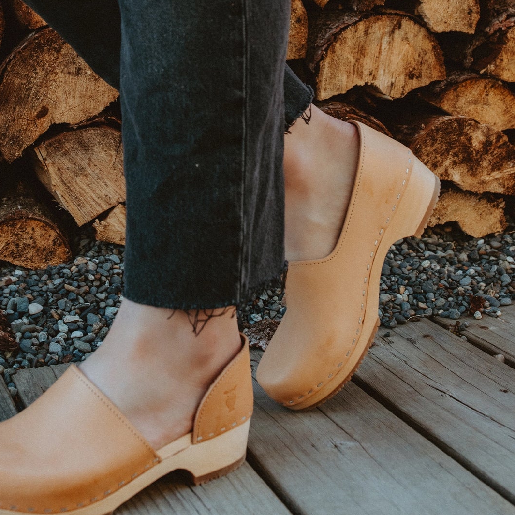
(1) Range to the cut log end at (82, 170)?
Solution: 1.26 m
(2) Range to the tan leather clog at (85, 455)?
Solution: 0.79 m
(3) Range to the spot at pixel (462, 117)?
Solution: 1.34 m
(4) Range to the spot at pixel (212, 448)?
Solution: 0.83 m
